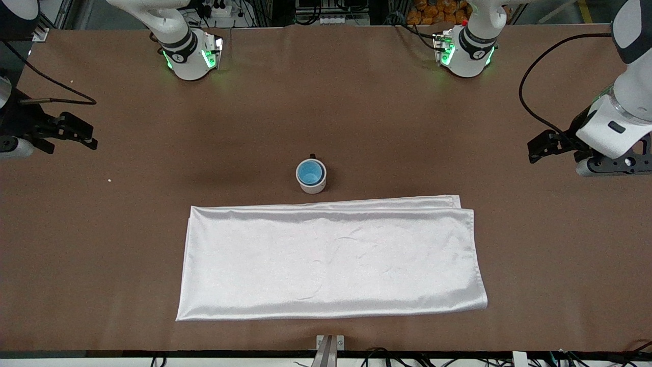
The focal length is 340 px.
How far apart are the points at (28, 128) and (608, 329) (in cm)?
144.9
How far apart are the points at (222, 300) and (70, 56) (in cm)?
115.0
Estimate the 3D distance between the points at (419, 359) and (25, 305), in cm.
117.8
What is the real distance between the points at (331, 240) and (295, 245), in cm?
11.3
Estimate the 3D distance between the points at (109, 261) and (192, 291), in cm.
29.3
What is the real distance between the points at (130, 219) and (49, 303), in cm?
32.4
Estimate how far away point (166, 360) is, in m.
0.958
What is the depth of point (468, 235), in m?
1.046
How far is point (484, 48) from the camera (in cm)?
112.9
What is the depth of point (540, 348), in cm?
94.2
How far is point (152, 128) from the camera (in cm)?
120.7
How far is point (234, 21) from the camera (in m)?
2.264
